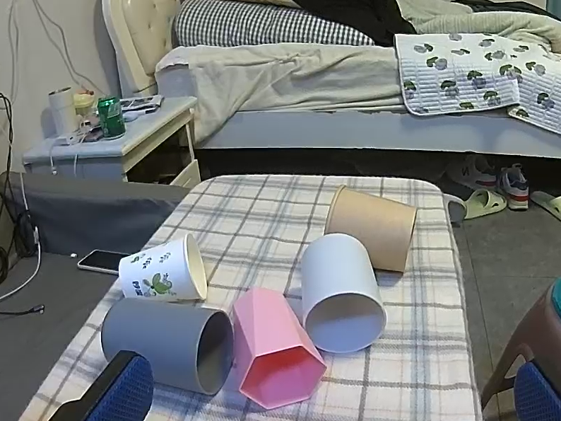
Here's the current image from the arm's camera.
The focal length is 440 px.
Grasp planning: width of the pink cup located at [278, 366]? Roughly 6.0 cm.
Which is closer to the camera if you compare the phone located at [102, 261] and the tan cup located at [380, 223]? The tan cup.
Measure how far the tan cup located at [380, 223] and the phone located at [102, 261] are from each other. Roughly 66.8 cm.
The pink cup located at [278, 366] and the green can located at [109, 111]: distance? Roughly 94.7 cm.
